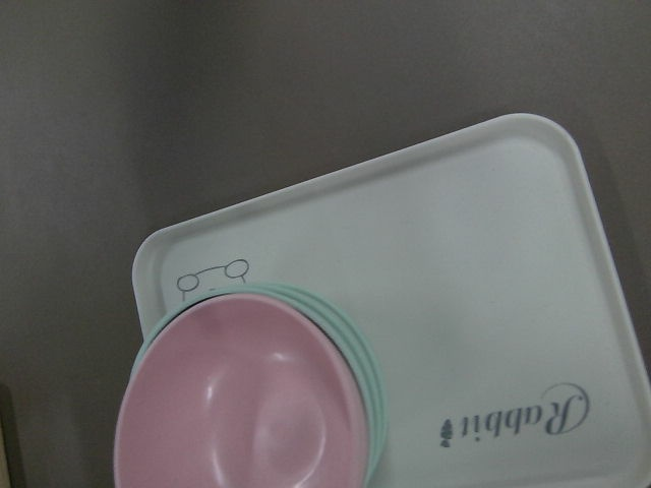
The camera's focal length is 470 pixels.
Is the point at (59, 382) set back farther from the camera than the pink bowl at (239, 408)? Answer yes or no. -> yes
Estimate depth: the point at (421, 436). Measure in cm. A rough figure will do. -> 29 cm
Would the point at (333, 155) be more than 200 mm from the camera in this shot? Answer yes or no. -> yes
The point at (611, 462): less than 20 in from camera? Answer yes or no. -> yes
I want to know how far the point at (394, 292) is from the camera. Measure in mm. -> 299 mm
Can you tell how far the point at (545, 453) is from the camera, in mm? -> 270 mm
